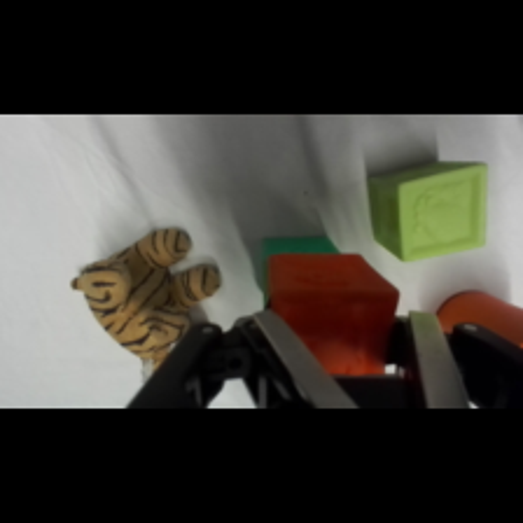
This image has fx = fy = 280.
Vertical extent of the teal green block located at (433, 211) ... 5.0 cm
